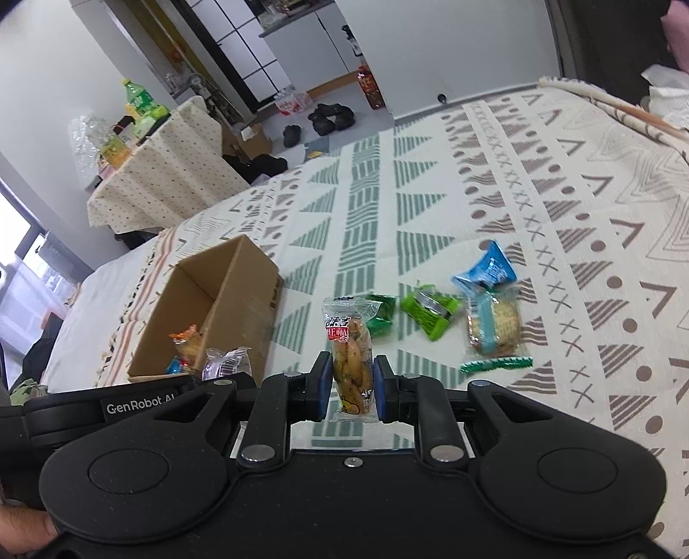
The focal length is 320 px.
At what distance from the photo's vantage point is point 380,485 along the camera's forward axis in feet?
0.16

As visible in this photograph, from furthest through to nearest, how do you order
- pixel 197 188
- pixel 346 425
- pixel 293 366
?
pixel 197 188
pixel 293 366
pixel 346 425

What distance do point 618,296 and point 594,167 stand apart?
0.19 m

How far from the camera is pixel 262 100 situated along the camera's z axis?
9.694 feet

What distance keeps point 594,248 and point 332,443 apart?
0.32 m

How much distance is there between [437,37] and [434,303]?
1.39 m

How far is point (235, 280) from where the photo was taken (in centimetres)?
34.9

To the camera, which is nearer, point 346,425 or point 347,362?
point 347,362

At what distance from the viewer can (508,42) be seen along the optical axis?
3.359 ft

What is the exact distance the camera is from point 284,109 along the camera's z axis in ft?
7.61

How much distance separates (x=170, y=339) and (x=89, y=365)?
529mm

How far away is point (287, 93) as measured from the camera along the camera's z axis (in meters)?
2.29

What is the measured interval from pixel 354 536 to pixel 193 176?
3.420 ft

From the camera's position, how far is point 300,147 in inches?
72.56

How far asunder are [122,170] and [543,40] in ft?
5.83

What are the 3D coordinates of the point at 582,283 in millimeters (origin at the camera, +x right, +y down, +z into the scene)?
(219, 2, 249)

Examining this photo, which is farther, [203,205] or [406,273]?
[203,205]

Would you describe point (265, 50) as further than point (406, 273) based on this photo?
Yes

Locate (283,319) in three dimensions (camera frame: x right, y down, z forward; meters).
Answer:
(-0.088, 0.048, 0.399)

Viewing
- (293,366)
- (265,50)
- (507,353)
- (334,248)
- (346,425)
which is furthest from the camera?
(265,50)

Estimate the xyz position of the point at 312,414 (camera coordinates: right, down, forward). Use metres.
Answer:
(-0.013, 0.041, 0.091)

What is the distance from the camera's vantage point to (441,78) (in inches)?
49.21

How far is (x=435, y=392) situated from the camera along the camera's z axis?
0.281 feet
